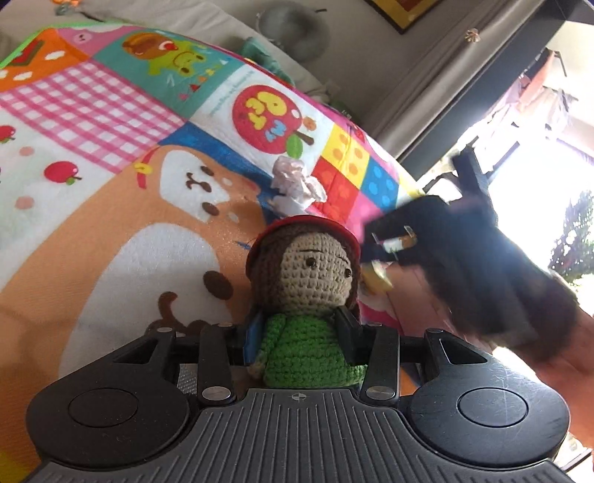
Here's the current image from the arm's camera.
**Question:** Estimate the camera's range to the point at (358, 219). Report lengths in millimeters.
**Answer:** 483 mm

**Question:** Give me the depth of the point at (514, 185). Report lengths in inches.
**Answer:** 85.0 in

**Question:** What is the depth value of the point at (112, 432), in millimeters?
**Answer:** 40 mm

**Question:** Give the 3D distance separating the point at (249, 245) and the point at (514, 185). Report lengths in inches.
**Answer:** 119.4 in

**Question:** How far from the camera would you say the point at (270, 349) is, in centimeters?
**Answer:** 11.9 cm

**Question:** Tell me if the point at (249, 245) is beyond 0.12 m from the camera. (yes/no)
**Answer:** yes

